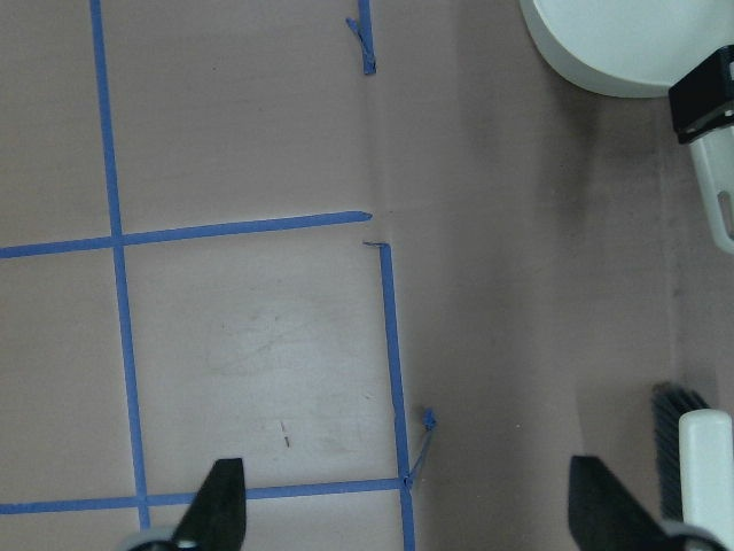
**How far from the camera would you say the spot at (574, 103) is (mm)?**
approximately 454 mm

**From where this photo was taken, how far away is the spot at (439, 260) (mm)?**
approximately 464 mm

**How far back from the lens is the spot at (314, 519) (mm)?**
approximately 476 mm

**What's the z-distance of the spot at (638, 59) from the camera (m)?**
approximately 0.448 m

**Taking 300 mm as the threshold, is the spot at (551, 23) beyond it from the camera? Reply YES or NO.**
YES

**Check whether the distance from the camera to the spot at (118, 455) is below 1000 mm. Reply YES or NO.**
YES

